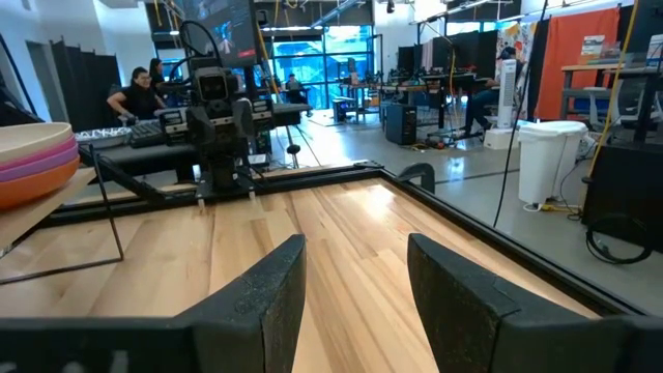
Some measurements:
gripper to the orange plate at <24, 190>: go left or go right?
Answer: left
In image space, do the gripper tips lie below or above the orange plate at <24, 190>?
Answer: below
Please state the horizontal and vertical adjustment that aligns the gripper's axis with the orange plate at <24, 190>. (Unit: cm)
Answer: left: 29.0 / down: 5.2
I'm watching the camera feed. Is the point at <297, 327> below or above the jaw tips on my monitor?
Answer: below
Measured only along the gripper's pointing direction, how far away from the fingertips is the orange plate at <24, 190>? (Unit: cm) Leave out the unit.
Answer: 18.7
